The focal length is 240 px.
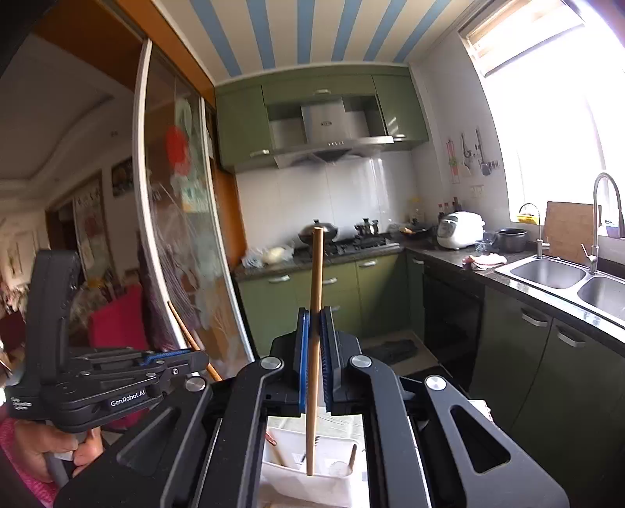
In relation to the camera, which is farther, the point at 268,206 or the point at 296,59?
the point at 268,206

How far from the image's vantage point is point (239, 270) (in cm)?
176.7

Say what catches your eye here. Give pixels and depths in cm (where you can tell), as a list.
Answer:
- lighter chopstick (315,313): 11.7 cm
- holder (285,469)

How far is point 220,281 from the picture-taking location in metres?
1.463

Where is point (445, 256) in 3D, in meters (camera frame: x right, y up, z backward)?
(0.772, 0.011, -1.228)

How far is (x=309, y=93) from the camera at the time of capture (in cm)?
159.2

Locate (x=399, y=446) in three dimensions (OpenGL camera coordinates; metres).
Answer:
(0.023, -0.048, -0.044)

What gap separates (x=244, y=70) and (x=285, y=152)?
83.5 centimetres

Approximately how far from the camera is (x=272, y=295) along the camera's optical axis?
170.9 centimetres

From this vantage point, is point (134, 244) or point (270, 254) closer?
point (270, 254)

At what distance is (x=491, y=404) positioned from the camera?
2.409 ft

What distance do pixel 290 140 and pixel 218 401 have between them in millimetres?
2214

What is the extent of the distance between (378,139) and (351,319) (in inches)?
54.08

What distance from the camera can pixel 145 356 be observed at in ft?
0.549

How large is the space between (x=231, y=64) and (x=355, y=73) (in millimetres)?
1011

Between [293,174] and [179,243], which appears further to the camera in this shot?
[293,174]

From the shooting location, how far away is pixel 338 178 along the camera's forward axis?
2.116 meters

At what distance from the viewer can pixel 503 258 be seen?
877 mm
